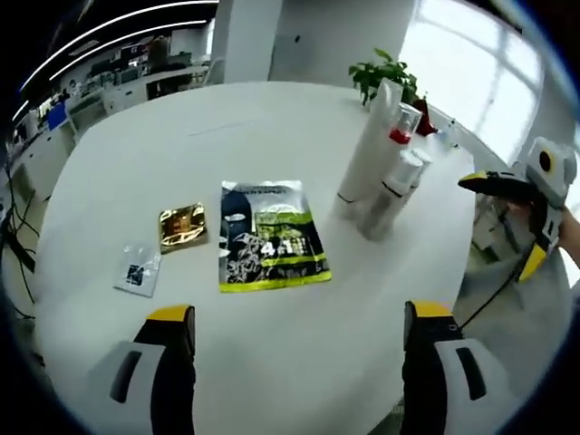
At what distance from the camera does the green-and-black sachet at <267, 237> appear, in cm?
~22.1cm

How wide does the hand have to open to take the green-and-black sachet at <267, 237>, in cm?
~11.9cm

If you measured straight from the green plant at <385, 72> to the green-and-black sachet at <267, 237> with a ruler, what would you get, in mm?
~924mm

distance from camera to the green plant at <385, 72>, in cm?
~62.8cm

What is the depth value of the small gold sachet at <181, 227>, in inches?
~8.3in

